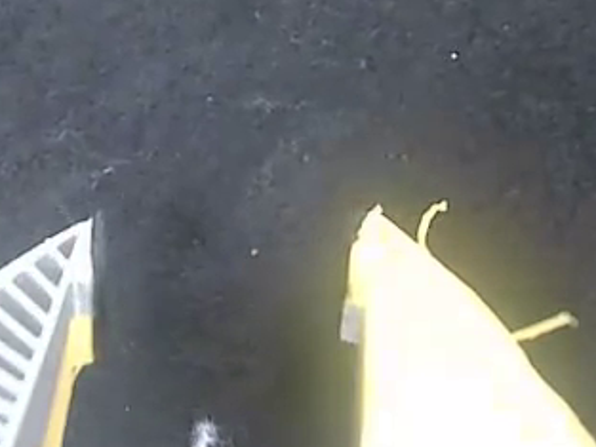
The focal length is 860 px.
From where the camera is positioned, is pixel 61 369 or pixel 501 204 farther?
pixel 501 204

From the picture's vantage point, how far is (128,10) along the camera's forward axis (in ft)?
0.46

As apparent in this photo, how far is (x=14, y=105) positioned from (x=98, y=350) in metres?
0.04

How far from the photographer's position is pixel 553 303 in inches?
6.62

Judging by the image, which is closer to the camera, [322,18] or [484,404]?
[484,404]

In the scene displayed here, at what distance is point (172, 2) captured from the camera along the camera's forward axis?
142 mm

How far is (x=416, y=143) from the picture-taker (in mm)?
157

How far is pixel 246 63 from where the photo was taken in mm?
147

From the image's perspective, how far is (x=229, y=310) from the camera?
153mm

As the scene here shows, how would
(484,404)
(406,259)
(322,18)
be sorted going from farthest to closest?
1. (322,18)
2. (406,259)
3. (484,404)

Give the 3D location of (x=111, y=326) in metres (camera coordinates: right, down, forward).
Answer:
(-0.032, 0.018, 0.148)

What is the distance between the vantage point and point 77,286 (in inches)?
4.32

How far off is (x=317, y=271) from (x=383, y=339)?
0.05 m

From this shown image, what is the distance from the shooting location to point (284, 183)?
15.2 cm

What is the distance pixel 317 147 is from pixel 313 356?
37 millimetres

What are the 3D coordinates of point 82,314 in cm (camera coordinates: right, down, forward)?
(-2.7, 1.2, 10.9)

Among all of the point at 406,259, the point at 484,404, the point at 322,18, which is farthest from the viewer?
the point at 322,18

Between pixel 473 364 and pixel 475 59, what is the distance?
0.236 ft

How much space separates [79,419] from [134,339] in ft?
0.05

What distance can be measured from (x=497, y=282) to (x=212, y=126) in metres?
0.06

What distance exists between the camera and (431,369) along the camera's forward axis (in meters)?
0.10

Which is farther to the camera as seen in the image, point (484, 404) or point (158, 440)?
point (158, 440)

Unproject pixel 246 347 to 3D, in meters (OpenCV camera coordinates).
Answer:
(-0.009, 0.021, 0.155)
